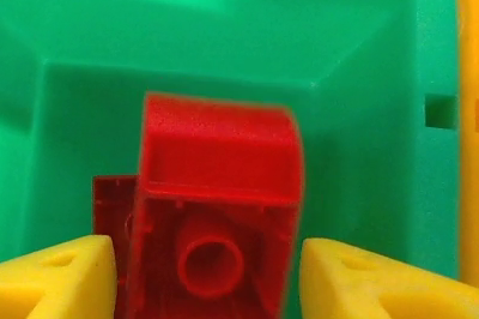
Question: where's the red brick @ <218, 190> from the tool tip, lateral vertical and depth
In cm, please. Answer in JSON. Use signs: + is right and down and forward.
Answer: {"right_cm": 0.1, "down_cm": -2.8, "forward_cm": -1.2}

